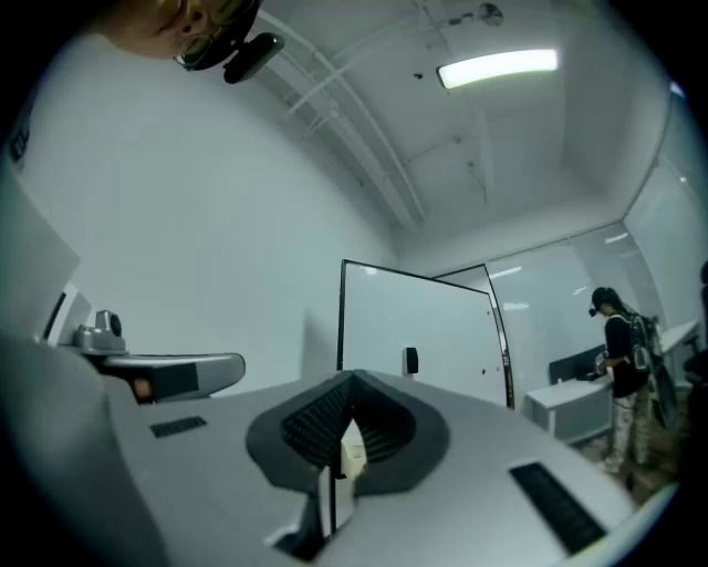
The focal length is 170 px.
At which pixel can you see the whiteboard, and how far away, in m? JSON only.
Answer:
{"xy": [443, 321], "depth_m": 0.828}

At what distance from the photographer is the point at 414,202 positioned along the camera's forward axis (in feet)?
7.991

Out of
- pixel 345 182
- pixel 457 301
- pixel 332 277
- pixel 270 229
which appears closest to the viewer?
pixel 270 229

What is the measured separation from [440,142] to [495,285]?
78.40 inches

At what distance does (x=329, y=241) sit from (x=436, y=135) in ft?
6.556

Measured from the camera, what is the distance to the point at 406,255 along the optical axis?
8.987 ft

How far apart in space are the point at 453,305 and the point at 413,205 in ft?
6.977

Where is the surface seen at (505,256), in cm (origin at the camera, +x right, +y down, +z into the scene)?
(203.3, -35.9, 180.3)

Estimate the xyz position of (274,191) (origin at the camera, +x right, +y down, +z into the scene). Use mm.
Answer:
(-483, -554, 877)

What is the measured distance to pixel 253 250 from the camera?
692mm

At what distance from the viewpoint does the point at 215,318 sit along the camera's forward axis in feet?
1.589

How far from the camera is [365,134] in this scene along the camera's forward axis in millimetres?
1571

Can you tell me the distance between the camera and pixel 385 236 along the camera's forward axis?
2483 mm

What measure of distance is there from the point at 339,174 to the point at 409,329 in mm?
1776

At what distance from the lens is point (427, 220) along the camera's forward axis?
2.688 meters

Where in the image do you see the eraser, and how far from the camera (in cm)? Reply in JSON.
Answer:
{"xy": [412, 360], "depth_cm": 64.4}

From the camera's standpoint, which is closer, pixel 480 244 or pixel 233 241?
pixel 233 241

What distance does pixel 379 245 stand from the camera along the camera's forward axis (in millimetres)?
2141

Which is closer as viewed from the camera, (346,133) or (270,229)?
(270,229)
